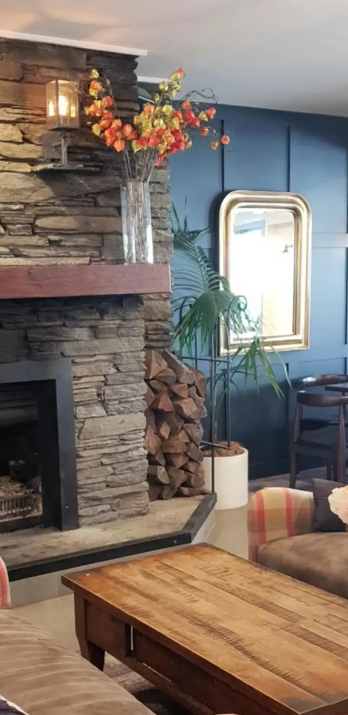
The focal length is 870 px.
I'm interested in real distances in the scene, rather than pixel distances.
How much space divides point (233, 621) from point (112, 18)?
2484mm

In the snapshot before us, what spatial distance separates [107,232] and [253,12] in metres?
1.13

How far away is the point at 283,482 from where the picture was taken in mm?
5700

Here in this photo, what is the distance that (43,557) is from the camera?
369 centimetres

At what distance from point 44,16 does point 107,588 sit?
7.49ft

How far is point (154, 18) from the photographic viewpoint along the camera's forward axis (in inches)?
143

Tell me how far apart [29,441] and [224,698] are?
94.9 inches

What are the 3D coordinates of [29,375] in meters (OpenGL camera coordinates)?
(-0.65, -0.08, -3.89)

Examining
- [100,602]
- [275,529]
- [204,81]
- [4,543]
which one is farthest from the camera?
[204,81]

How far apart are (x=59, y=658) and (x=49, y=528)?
6.65ft

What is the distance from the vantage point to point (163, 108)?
390 centimetres

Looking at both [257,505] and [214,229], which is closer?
[257,505]

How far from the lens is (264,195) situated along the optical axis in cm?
556

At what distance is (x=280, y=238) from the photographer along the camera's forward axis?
5735 mm

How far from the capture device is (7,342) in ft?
12.5

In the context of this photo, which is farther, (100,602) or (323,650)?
(100,602)

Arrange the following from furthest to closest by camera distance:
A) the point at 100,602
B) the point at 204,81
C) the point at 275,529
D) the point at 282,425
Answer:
the point at 282,425 > the point at 204,81 > the point at 275,529 > the point at 100,602

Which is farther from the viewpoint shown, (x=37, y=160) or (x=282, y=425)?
(x=282, y=425)

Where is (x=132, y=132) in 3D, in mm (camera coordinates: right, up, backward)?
(-178, 958, -3825)

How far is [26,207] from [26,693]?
8.05ft

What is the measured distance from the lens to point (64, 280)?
371 cm

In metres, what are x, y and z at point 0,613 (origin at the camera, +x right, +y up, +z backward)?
(-0.48, -0.70, -2.33)

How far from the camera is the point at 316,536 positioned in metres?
3.05
